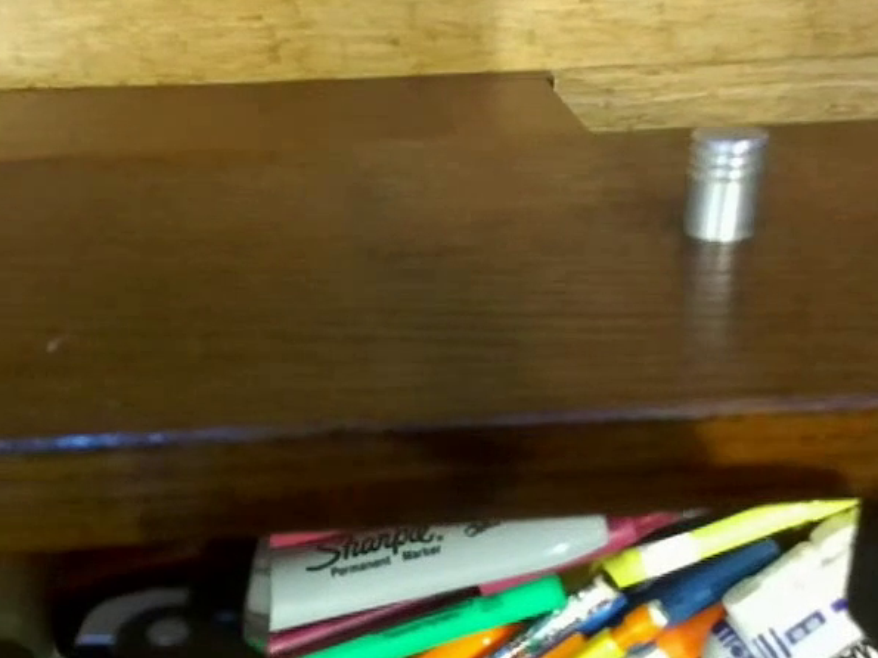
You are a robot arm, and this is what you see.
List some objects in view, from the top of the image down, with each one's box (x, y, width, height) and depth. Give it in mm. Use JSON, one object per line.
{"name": "yellow highlighter", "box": [602, 499, 254, 88], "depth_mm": 290}
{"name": "blue pen", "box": [637, 540, 144, 84], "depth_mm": 296}

